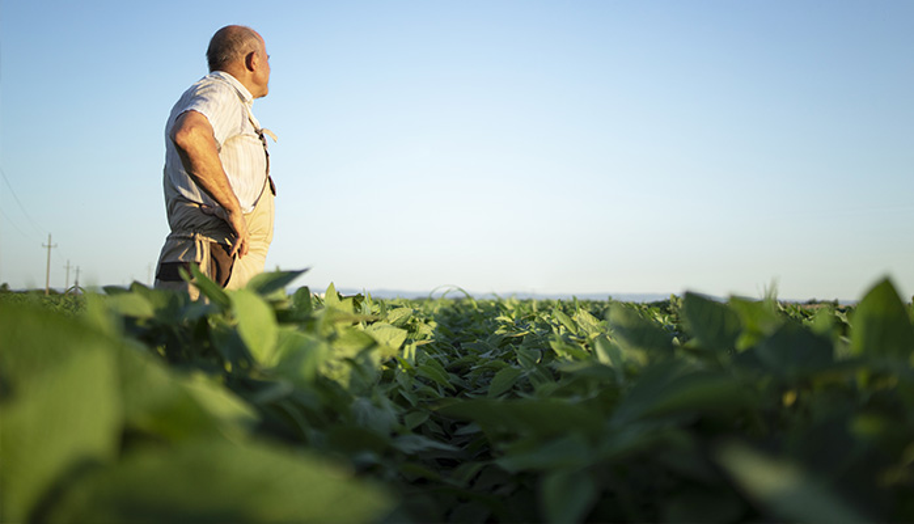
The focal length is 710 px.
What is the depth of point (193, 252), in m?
2.301
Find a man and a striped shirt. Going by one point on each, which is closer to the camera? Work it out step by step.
Man: at (219, 169), depth: about 221.0 cm
Striped shirt: at (228, 140), depth: about 248.7 cm
Compare the depths: 221.0 < 248.7
Closer to the camera: man
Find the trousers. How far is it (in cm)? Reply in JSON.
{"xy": [214, 245], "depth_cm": 234.7}
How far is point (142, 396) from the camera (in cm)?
74.8
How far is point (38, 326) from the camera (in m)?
0.754
